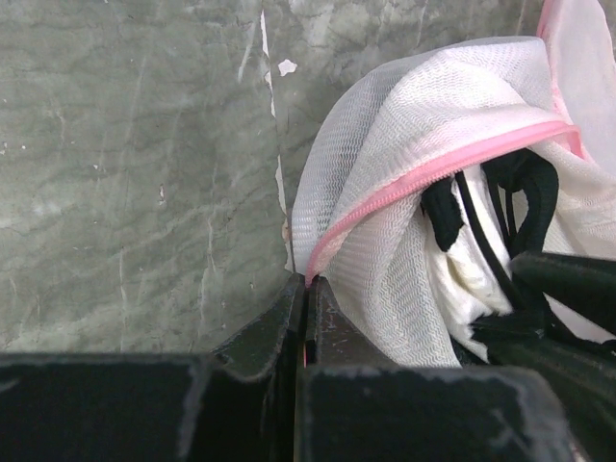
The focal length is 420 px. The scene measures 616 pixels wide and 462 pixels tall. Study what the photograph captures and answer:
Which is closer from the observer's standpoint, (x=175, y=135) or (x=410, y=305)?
(x=410, y=305)

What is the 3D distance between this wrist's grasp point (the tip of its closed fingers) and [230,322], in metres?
0.04

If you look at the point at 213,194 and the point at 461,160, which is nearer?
the point at 461,160

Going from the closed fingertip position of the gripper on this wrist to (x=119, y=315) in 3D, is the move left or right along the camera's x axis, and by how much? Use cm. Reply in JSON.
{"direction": "left", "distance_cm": 6.9}

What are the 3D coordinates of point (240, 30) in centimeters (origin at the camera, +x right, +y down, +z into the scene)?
(-2.7, -7.9, 16.5)

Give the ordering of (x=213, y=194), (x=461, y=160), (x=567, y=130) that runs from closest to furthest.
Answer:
1. (x=461, y=160)
2. (x=567, y=130)
3. (x=213, y=194)

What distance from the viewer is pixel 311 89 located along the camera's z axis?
18.2 centimetres

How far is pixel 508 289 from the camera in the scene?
5.51 inches

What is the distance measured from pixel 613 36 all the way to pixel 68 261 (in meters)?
0.39

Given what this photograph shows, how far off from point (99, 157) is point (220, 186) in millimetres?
43

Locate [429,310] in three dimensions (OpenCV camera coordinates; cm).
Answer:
(3.9, 2.5, 12.9)

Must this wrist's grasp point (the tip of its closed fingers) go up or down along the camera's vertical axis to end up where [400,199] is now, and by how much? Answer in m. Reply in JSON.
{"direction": "up", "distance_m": 0.028}

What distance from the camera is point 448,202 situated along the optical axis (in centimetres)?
12.3

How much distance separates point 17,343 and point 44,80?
0.279 ft

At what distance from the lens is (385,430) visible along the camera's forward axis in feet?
0.10

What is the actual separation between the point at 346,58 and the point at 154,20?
8.3cm

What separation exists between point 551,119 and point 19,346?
0.625ft

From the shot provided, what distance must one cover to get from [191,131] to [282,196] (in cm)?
4.5

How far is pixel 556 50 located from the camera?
0.695ft

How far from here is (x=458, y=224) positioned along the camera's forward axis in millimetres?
126

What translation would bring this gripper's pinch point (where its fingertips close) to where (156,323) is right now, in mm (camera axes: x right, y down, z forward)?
(-58, 17, 9)

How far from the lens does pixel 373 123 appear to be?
0.434ft

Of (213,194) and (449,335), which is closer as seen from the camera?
(449,335)

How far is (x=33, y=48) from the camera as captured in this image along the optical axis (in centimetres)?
13.4

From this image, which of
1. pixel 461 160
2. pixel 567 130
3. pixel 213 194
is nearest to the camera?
pixel 461 160

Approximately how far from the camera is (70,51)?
0.14 metres

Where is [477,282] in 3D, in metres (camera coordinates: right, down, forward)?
(0.055, 0.017, 0.131)
